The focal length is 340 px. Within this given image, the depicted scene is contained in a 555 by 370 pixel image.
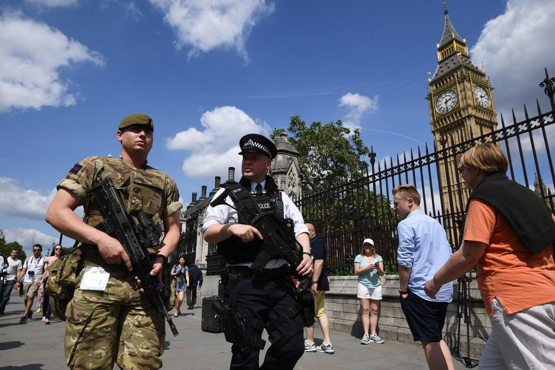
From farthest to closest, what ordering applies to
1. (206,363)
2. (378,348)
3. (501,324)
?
(378,348), (206,363), (501,324)

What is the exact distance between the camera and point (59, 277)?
2.08 meters

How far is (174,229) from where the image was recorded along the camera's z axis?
103 inches

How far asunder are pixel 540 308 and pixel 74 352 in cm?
263

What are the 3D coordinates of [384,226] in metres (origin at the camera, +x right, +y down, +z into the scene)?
(2.27, 0.89, 7.11)

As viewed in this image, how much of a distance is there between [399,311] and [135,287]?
553 cm

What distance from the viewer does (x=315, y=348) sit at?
17.9ft

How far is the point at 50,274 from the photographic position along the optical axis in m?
2.12

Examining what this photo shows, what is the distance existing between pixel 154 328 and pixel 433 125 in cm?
7156

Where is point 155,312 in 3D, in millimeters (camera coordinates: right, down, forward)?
(-818, 857, 2262)

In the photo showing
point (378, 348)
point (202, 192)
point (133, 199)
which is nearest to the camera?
point (133, 199)

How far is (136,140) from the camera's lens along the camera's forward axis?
2492 millimetres

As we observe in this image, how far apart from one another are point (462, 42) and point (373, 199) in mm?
78650

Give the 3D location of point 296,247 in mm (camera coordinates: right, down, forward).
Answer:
(148, 478, 2566)

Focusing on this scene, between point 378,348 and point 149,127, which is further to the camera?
point 378,348

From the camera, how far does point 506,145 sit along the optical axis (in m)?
5.52

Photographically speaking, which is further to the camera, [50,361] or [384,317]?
[384,317]

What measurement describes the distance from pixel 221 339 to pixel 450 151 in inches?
223

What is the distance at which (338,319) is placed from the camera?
25.3 feet

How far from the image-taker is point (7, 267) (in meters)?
10.3

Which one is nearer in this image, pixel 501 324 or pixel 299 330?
pixel 501 324

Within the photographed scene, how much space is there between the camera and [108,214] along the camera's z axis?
2211 mm

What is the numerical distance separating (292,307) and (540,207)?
1.70 meters
